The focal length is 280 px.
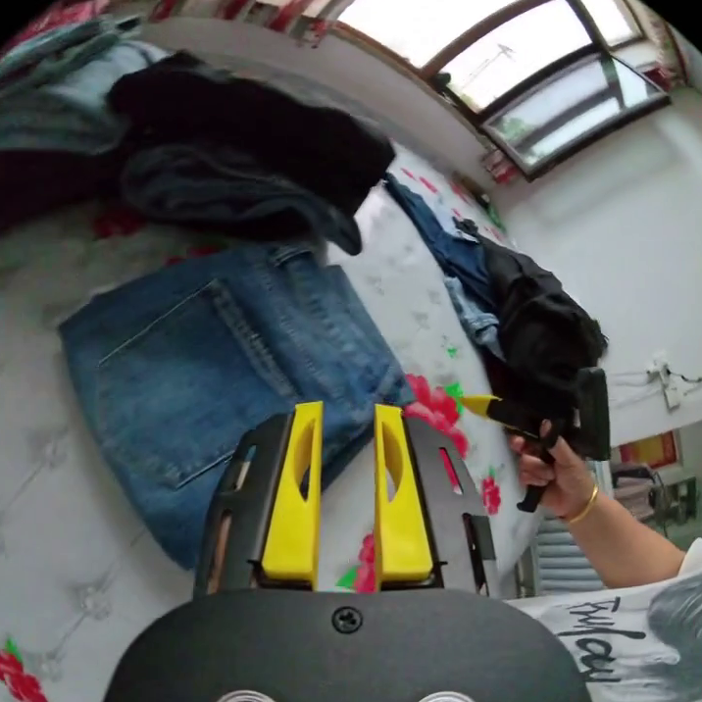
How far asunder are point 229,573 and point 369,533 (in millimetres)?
250

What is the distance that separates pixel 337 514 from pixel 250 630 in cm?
23.5

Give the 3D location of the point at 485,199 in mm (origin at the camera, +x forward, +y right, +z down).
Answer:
(1727, 947, -1131)

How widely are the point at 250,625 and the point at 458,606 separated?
4.4 cm

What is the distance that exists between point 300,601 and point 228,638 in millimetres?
17

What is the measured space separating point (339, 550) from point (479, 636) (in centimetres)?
24.0

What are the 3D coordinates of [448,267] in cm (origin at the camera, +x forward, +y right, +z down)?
(68.0, 24.8, -22.3)

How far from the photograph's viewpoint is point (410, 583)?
0.052m

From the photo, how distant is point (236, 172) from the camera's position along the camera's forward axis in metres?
0.208

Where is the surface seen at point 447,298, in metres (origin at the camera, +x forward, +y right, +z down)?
(0.610, 0.219, -0.125)

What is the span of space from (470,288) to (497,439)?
37.7 cm

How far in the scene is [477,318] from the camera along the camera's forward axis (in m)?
0.605

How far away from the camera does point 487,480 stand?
0.419 meters

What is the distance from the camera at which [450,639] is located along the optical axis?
1.24 inches

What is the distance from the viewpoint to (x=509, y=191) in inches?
63.66

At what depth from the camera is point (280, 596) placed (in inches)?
1.59

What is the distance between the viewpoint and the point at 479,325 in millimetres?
589

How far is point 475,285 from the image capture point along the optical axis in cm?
66.0
